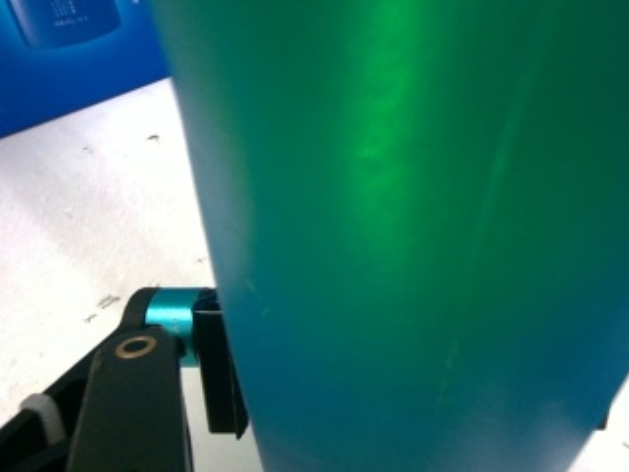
- How far does the camera sit from pixel 162,191?
- 10.1 inches
- From the camera's point of view, is pixel 142,59 or pixel 109,288 farther away?
- pixel 142,59
- How far back from the lens is pixel 93,124?
- 12.6 inches
- Tell me the distance between the camera and pixel 26,309.
- 7.7 inches
- Let me know the depth of pixel 140,181.
- 10.4 inches
